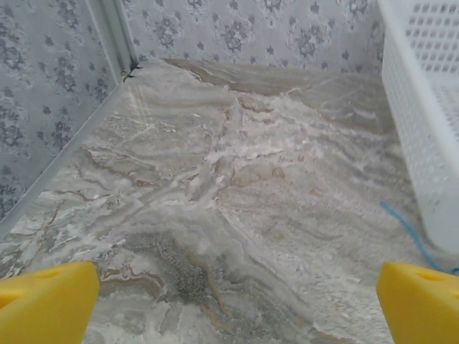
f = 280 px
shift to point the gripper at the white basket located at [421, 43]: right: 24.8 cm, up: 6.7 cm
fingertips to the white basket located at [421, 43] along approach axis: 34.6 cm
